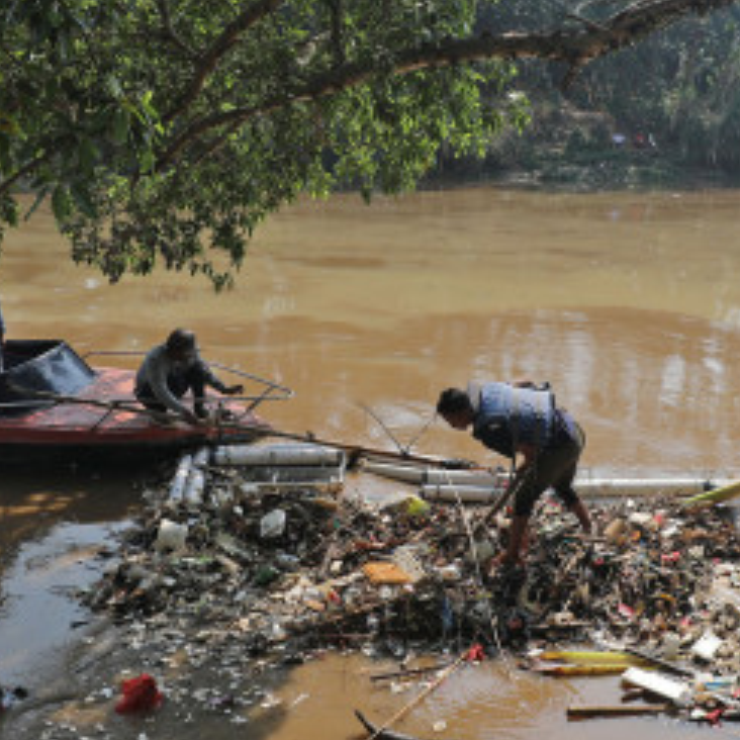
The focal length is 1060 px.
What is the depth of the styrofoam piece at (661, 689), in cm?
580.5
